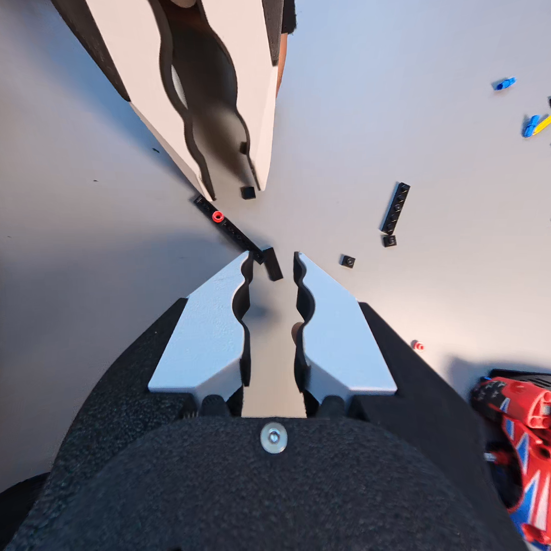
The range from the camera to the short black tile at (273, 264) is 168 mm.
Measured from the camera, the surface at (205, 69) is 167 mm away.
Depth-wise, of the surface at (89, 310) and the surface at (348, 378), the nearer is the surface at (348, 378).
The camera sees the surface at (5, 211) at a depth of 154 mm.
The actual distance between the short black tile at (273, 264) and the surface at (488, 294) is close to 175 mm.
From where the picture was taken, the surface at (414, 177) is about 180 mm away.
